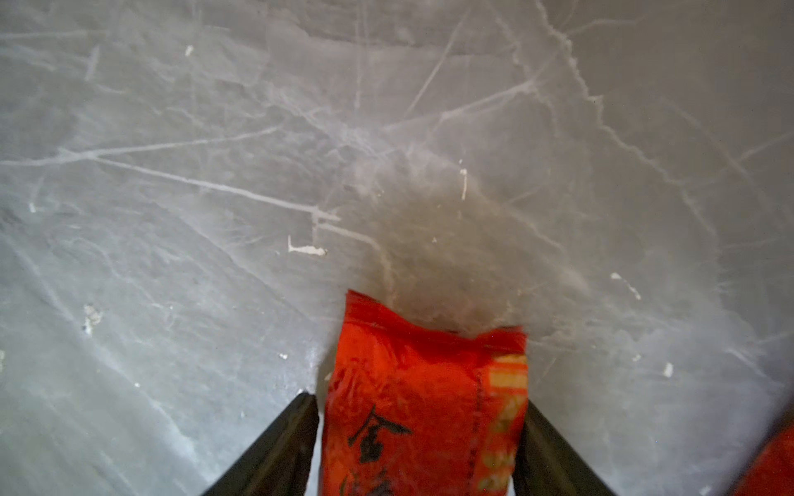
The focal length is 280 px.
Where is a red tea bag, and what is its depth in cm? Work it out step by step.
Position in the image: (423, 412)
Endpoints: (328, 391), (521, 433)
Size in pixels = √((521 − 328)² + (433 − 391)²) = 198 px
Physical size ≈ 5.4 cm
Depth = focal length × physical size ÷ size in pixels = 280 × 5.4 ÷ 198 = 7.6 cm
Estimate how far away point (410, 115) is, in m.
0.09
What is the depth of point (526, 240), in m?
0.09
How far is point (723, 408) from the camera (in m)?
0.09
